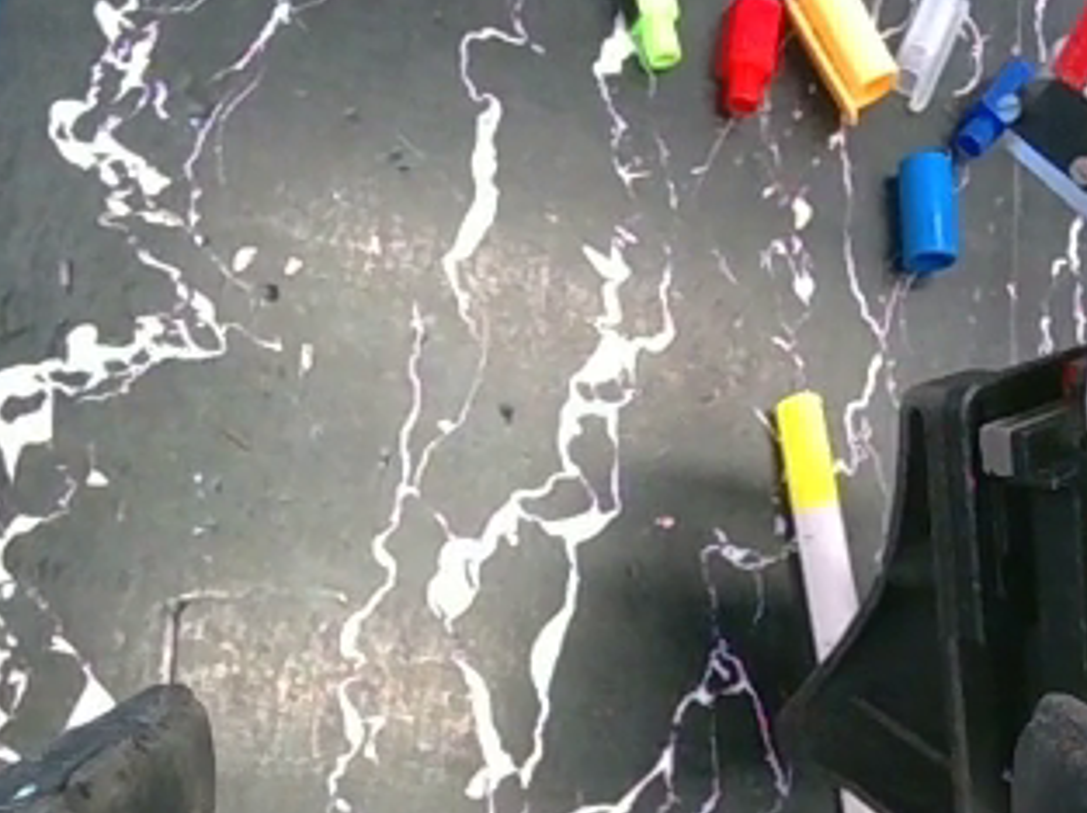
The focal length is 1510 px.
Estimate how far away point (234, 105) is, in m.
0.370
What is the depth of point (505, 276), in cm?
38.5
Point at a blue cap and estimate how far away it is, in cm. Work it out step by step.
Pixel: (932, 171)
Edge pixels: (923, 154), (930, 272)
Apparent size = sqrt((930 - 923)**2 + (272 - 154)**2) = 118 px
True size ~ 3.4 cm
Depth = focal length * true size / apparent size = 1510 * 3.4 / 118 = 43.5 cm
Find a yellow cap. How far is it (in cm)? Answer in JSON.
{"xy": [828, 12], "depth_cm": 41.7}
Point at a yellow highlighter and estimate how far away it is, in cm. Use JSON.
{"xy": [807, 449], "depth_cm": 39.6}
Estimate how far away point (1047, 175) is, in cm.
45.6
